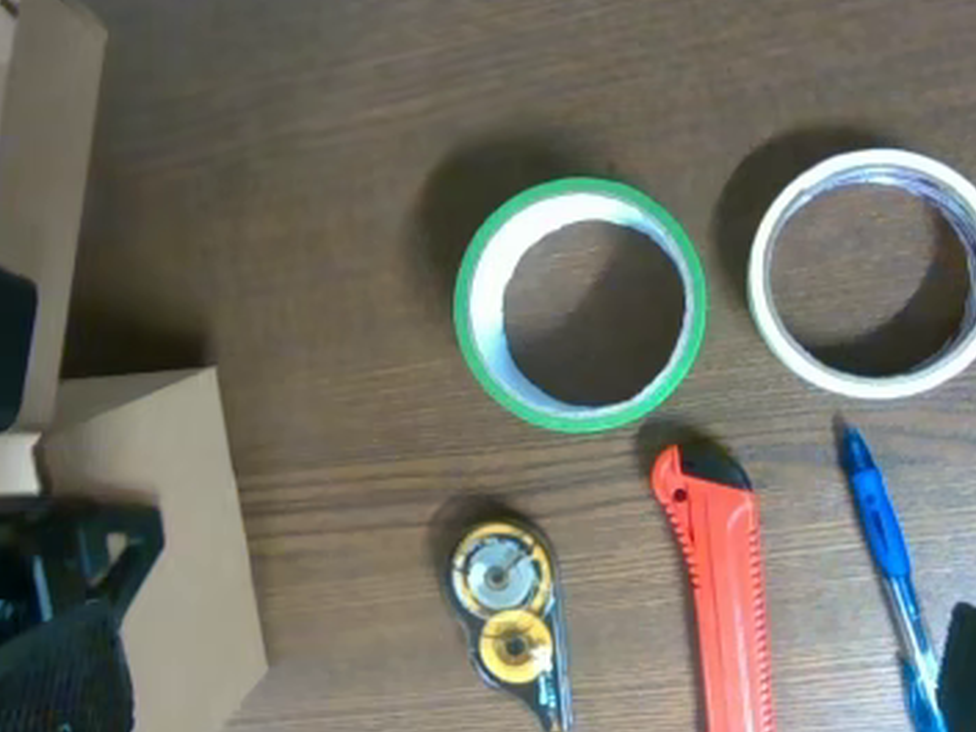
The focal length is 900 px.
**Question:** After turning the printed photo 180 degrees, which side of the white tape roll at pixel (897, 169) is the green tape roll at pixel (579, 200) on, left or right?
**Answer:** right

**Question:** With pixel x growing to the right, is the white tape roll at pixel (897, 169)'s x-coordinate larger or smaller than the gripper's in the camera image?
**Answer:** larger

